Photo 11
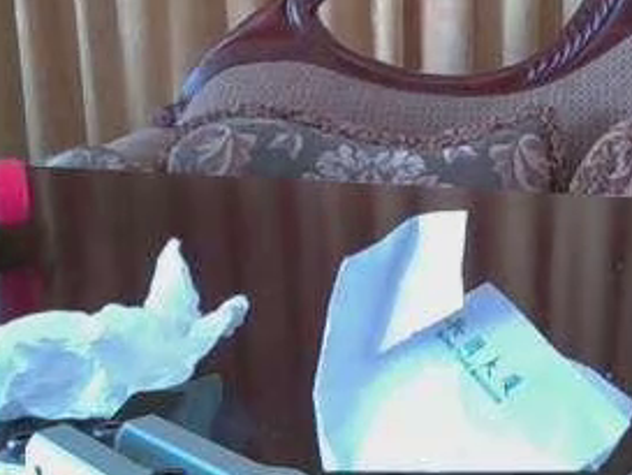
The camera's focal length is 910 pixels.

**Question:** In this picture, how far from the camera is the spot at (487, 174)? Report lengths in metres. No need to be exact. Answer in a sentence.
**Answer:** The camera sees the spot at (487, 174) at a depth of 1.5 m.

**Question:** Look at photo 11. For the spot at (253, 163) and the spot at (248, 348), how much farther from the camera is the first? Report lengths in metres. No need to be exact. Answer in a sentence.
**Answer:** The depth gap between the spot at (248, 348) and the farther spot at (253, 163) is 1.2 m.

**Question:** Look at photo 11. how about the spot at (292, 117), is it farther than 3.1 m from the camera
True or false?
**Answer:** False.

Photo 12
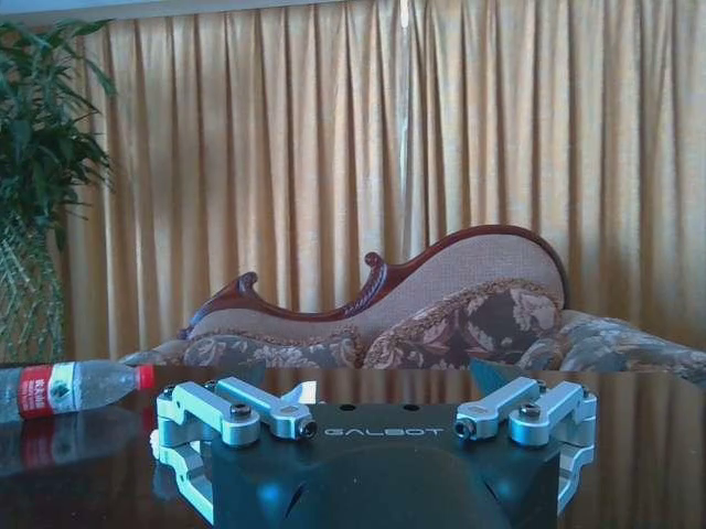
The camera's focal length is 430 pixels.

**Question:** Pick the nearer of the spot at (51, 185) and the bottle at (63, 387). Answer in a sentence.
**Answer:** Comparing how far the spot at (51, 185) and the bottle at (63, 387) are from the camera, the nearer is the bottle at (63, 387).

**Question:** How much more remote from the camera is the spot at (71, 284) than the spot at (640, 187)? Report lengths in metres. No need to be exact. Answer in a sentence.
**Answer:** The spot at (71, 284) is more remote from the camera than the spot at (640, 187) by 0.4 m.

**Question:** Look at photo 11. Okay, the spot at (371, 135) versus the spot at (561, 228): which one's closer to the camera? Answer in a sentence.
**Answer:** Between the spot at (371, 135) and the spot at (561, 228), the one that comes first in depth is the spot at (561, 228).

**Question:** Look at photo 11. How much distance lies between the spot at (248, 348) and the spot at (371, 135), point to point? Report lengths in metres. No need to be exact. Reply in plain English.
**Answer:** Straight-line distance, the spot at (248, 348) to the spot at (371, 135): 1.3 m.

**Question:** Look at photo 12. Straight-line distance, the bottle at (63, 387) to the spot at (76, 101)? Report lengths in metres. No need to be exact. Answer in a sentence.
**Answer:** The actual distance between the bottle at (63, 387) and the spot at (76, 101) is close to 2.2 m.

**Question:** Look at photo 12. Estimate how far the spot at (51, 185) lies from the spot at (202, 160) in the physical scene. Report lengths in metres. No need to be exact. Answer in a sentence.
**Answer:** The distance from the spot at (202, 160) to the spot at (51, 185) is 0.8 m.

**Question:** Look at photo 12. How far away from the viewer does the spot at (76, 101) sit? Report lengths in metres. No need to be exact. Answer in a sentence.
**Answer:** Seen from the camera, the spot at (76, 101) lies at a depth of 2.2 m.

